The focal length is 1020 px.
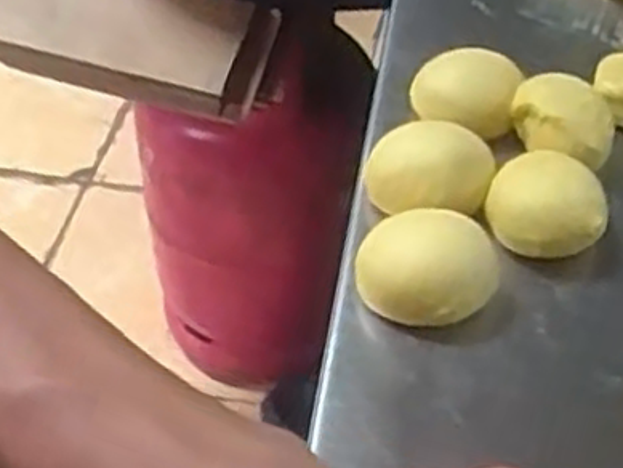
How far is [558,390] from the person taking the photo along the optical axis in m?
0.339

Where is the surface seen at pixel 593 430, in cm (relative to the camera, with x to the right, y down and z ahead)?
(9.4, 6.5, 33.0)

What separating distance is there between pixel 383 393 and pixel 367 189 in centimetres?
9.0

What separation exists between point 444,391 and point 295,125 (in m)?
0.879

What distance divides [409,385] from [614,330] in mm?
79

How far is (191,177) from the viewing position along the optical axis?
1.246 metres

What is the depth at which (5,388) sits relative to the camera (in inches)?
9.04

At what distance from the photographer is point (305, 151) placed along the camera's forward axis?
1.206 m

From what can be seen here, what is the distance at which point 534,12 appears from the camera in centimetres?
50.1

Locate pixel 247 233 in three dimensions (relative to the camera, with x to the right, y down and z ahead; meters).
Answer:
(-0.075, 0.002, 1.248)

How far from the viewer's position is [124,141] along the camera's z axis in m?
1.142

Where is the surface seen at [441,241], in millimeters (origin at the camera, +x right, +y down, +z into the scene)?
(46, 3, 357)

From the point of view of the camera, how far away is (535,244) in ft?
1.217

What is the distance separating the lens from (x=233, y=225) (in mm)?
1250

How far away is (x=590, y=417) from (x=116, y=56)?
0.695m

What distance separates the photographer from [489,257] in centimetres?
35.5
